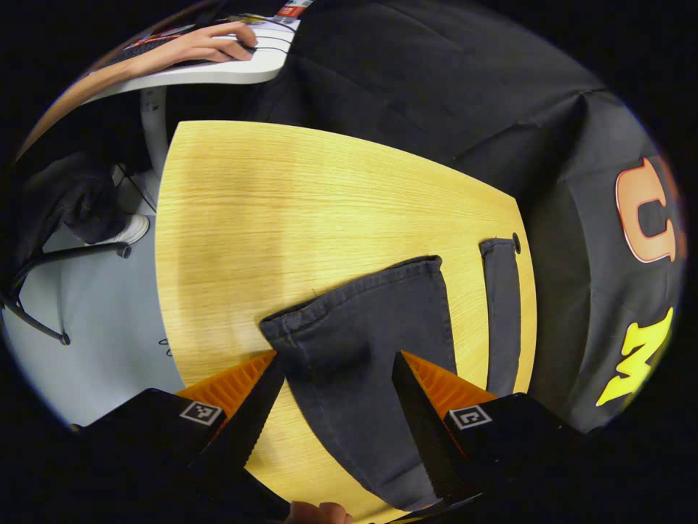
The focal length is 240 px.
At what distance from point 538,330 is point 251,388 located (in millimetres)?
802

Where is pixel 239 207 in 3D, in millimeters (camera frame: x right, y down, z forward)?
(-79, -45, 150)

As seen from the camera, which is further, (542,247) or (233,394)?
(542,247)

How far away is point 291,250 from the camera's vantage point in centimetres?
16.8

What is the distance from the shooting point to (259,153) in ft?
0.538

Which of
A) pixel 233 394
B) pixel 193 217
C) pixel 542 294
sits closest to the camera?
pixel 233 394

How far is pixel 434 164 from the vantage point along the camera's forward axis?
0.309 metres

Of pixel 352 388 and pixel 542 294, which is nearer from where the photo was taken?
pixel 352 388

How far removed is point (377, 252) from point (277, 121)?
78.7 cm

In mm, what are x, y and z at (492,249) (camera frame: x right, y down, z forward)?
(243, -24, 339)

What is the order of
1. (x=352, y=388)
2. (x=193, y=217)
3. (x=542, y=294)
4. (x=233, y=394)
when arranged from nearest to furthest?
(x=233, y=394) < (x=193, y=217) < (x=352, y=388) < (x=542, y=294)

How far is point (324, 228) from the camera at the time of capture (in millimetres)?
187

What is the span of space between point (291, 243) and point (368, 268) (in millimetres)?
73

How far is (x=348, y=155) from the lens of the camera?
21.8 centimetres

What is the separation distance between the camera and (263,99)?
560mm

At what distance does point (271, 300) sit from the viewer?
0.153 meters

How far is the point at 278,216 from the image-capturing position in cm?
16.7

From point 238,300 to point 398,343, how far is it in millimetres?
149

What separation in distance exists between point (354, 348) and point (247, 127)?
0.237 metres

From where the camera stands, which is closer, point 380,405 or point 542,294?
point 380,405

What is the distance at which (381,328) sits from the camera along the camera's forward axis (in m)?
0.197

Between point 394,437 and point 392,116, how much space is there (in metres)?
0.885

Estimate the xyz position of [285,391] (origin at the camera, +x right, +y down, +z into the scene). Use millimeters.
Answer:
(-48, 112, 147)
